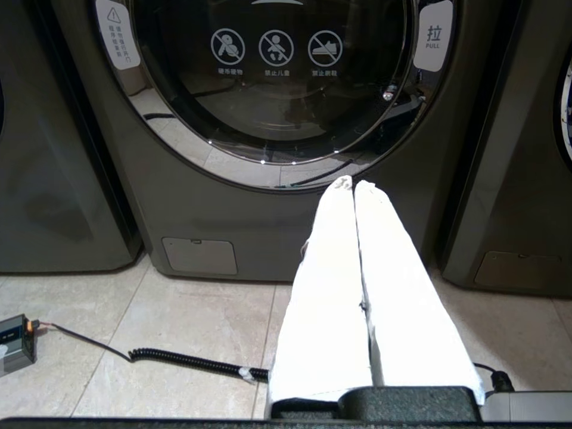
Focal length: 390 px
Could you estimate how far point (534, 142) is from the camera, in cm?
64.4 cm from the camera.
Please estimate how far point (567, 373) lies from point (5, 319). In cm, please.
My estimate is 122.1 cm.
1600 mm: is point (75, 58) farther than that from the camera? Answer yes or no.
No.
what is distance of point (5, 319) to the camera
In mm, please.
Maybe 935 mm.
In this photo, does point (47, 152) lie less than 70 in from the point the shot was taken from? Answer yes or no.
Yes.
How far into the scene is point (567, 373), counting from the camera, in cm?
Roughly 74.7 cm.
